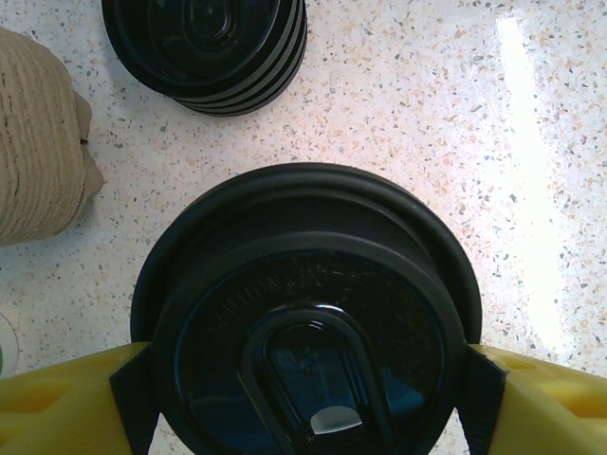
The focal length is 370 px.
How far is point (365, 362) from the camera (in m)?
0.084
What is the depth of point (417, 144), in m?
0.210
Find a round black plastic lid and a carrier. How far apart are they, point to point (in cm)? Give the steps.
Round black plastic lid: at (303, 313), depth ≈ 8.0 cm
Carrier: at (38, 142), depth ≈ 16.0 cm
Offset in the image plane ≈ 12.9 cm
Depth offset = 16.0 − 8.0 = 8.0 cm
Straight-line distance = √(offset in the image plane² + depth offset²) = √(12.9² + 8.0²) = 15.2 cm
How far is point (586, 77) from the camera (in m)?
0.195
